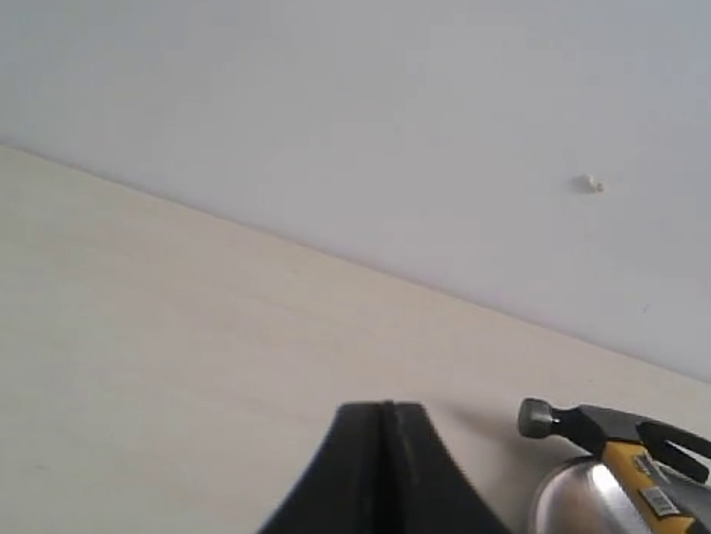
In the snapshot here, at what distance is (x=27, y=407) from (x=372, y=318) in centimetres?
25.3

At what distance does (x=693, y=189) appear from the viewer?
22.17 inches

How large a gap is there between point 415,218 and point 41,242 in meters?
0.274

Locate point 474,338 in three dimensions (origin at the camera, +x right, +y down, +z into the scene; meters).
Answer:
(0.092, 0.055, 0.572)

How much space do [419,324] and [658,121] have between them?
0.231 meters

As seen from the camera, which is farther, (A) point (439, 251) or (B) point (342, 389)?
(A) point (439, 251)

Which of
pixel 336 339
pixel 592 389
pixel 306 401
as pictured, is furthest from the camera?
pixel 592 389

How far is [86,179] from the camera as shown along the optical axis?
604 mm

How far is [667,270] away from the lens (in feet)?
1.955

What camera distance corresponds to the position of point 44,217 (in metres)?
0.527

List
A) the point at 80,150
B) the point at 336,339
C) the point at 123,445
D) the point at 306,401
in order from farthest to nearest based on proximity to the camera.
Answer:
the point at 80,150 → the point at 336,339 → the point at 306,401 → the point at 123,445

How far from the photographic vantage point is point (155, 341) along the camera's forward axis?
0.439 metres

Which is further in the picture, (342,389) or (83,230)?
(83,230)

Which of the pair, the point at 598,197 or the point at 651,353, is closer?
the point at 598,197

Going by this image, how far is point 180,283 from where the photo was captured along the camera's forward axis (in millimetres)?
504

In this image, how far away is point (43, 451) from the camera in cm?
33.9

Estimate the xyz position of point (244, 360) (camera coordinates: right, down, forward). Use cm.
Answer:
(-6.6, 5.6, 44.8)

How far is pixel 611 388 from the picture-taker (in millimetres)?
575

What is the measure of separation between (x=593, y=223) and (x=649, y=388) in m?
0.141

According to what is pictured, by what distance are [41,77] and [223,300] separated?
23.9 cm

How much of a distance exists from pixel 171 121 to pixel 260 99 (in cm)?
7.5

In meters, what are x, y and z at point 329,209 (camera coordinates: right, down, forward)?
(-0.021, -0.047, 0.605)

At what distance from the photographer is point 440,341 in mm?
549
